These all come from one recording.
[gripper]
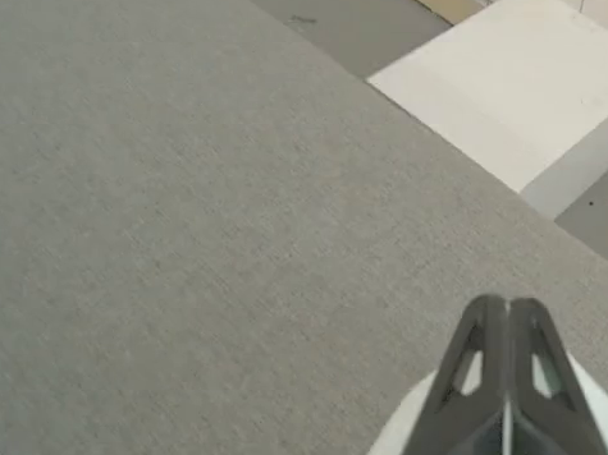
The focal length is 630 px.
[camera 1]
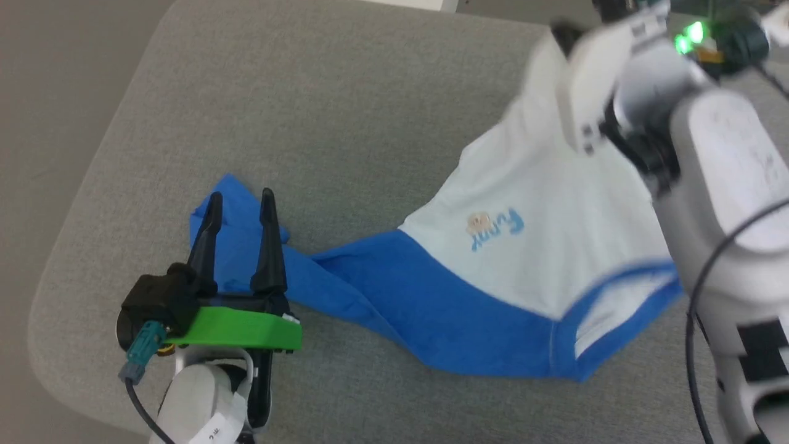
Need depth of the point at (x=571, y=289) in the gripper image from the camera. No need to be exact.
~0.30 m
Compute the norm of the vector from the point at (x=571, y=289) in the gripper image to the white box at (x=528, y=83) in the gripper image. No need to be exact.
~0.46 m
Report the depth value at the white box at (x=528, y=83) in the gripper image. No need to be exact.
~0.70 m
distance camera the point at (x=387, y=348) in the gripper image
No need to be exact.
~0.28 m
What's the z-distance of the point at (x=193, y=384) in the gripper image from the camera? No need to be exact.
~0.28 m
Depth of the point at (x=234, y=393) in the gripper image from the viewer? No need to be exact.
~0.27 m
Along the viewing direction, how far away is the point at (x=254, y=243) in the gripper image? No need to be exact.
~0.32 m
